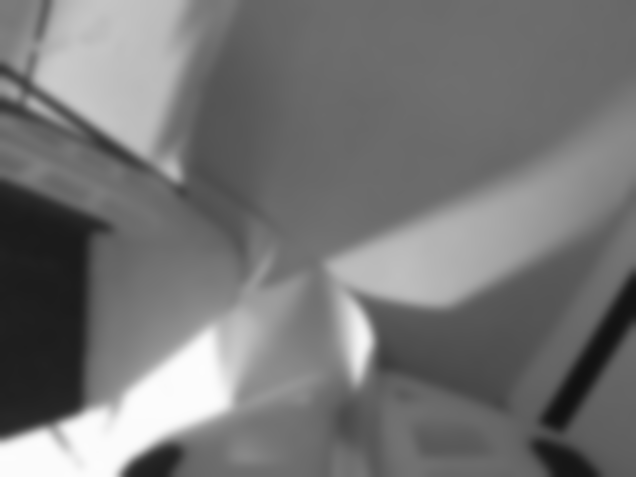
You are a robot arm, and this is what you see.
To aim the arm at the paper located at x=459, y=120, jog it 2 centimetres right and 5 centimetres up.
